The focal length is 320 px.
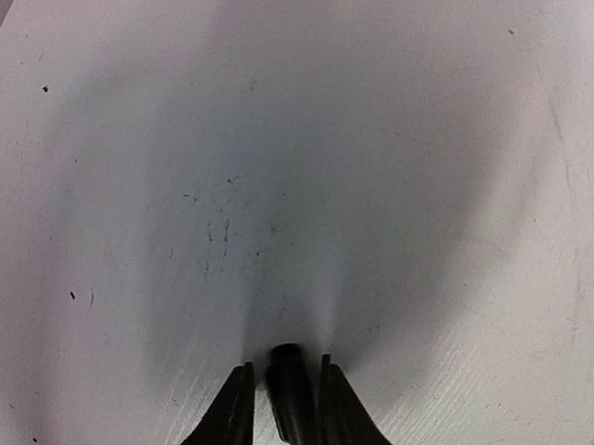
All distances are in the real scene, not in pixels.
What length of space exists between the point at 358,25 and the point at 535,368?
13.8cm

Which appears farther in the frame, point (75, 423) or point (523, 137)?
point (75, 423)

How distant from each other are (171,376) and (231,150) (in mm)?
80

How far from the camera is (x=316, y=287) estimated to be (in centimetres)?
8.9

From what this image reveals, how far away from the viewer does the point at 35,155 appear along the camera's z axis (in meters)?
0.091

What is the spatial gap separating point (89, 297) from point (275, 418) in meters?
0.076

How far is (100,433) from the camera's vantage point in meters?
0.104

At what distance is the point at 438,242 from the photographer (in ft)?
0.278

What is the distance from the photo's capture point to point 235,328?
0.300ft

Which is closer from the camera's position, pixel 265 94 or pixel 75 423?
pixel 265 94

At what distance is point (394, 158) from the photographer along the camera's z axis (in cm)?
8.3

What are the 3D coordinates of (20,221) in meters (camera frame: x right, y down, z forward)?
(-0.106, 0.002, 0.094)

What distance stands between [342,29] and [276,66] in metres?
0.023

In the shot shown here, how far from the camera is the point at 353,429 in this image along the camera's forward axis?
5.8cm

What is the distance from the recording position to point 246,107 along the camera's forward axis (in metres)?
0.084

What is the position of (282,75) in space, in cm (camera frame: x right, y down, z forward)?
(-0.2, -4.0, 8.3)

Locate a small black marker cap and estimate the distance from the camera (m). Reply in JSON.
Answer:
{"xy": [290, 390], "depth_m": 0.083}

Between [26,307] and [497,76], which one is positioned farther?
[26,307]
